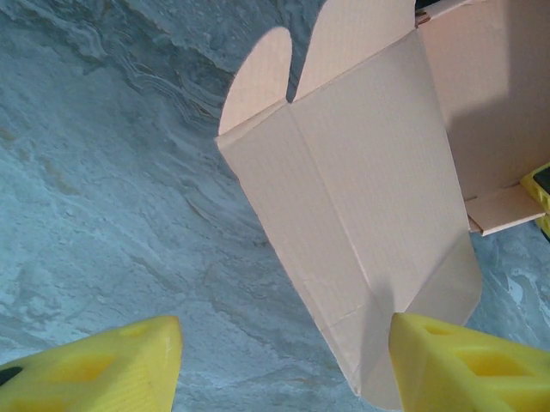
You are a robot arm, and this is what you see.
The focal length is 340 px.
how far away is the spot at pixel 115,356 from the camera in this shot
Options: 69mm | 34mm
69mm
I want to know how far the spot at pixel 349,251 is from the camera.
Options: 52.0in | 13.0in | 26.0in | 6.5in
6.5in
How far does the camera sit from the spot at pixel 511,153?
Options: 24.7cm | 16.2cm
24.7cm
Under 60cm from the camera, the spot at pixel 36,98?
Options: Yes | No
Yes
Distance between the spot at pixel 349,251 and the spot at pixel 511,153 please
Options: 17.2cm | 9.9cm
17.2cm
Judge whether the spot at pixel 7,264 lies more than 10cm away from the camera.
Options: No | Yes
Yes
